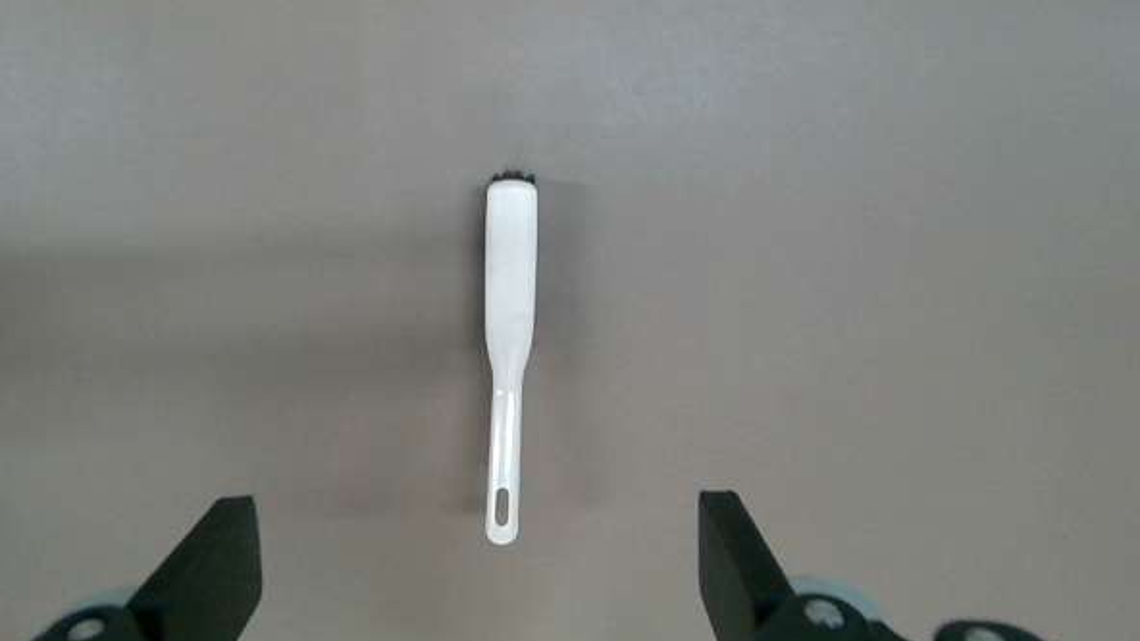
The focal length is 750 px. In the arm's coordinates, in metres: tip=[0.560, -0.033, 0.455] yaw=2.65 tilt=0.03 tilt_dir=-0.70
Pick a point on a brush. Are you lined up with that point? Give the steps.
Brush: at (511, 289)
Going straight down, the gripper lands at: (522, 253)
Gap right in the image ≈ -0.009 m
Gap up in the image ≈ -0.028 m
Image right, in the arm's axes = (cos(yaw), sin(yaw)) = (cos(2.65), sin(2.65)) = (-0.882, 0.472)
Image up, in the arm's axes = (-sin(yaw), cos(yaw)) = (-0.472, -0.882)
Move = gap right × image right + gap up × image up = -0.009 × (-0.882, 0.472) + (-0.028) × (-0.472, -0.882) = (0.021, 0.020) m
New position = tip + move = (0.560, -0.033) + (0.021, 0.020) = (0.581, -0.013) m
Distance to move = √(0.021² + 0.020²) = 0.029 m
Lined up (within 0.02 m)? 0.029 ≥ 0.02, so no
